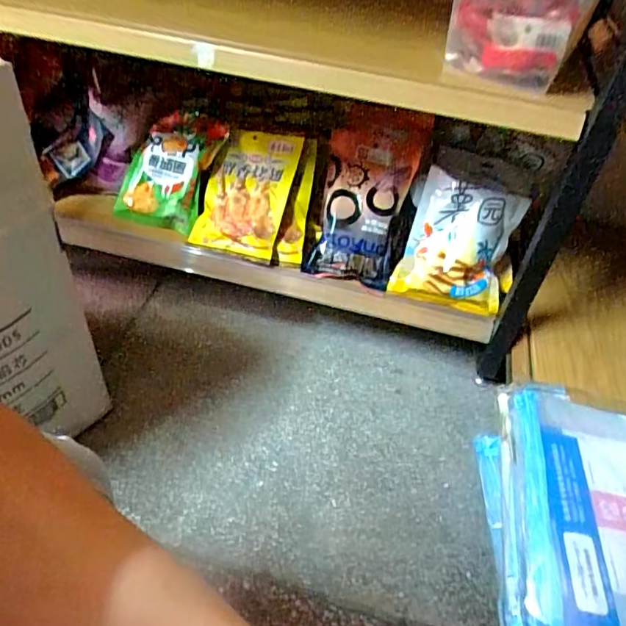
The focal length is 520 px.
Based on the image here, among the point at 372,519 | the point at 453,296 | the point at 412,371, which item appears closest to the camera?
the point at 372,519

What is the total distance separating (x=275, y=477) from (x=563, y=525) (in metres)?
0.384

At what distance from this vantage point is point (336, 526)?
2.252 feet

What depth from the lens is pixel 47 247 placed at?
0.561 m

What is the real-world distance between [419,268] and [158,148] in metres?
0.473

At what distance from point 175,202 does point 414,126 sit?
0.408 metres

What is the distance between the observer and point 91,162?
924mm

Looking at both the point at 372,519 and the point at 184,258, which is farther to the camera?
the point at 184,258

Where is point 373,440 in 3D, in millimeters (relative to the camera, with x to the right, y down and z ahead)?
(91, 192, 788)

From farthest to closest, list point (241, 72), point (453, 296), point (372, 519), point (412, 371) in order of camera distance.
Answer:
point (412, 371), point (453, 296), point (372, 519), point (241, 72)

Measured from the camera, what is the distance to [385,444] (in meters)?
0.784

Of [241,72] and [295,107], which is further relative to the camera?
[295,107]

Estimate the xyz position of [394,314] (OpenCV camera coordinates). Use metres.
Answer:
(0.129, 0.003, 0.834)

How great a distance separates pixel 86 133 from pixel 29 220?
0.446 m

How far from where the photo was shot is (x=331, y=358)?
0.889 meters

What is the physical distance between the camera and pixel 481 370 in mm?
890

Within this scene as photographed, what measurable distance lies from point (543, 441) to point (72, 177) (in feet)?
2.855

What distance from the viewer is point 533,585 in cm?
43.3

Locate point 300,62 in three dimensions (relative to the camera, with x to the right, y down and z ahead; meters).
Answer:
(-0.014, -0.285, 0.595)

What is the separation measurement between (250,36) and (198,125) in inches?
11.03

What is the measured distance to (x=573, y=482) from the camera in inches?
19.32

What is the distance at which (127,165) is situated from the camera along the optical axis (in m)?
0.891

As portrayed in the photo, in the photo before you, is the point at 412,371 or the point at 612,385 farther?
the point at 412,371
